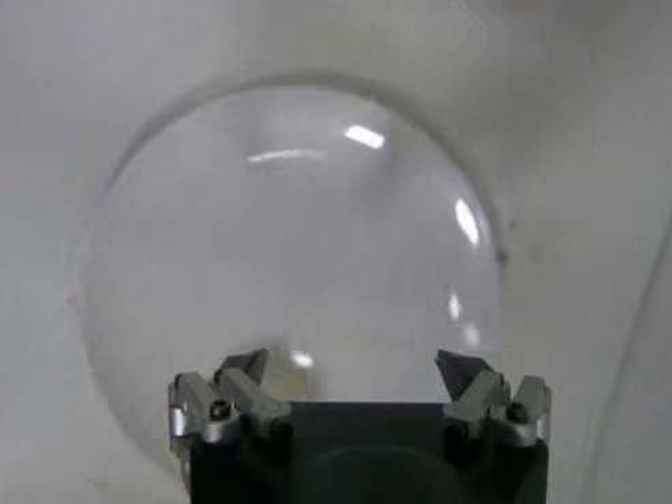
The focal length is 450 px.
Could you tell me how far apart the plate seen at (294,245) and the spot at (612,130) really are?
Answer:
301 millimetres
Distance from the spot at (422,200) to the spot at (470,273)?
Answer:
73 millimetres
From the camera, how far is the spot at (470,273)?
Answer:
371 millimetres
From the camera, how far is the spot at (348,358)?
Answer:
370 millimetres
distance camera the plate seen at (294,245)
Answer:
354 millimetres
What's the as-the-crow-flies distance from the spot at (112,115) to the spot at (152,45)?
Answer:
59 millimetres
Is the spot at (422,200) less than 200 millimetres out from the lens? Answer yes or no.
Answer:
no
Need depth of the spot at (612,130) from the camera.
Answer:
399 millimetres
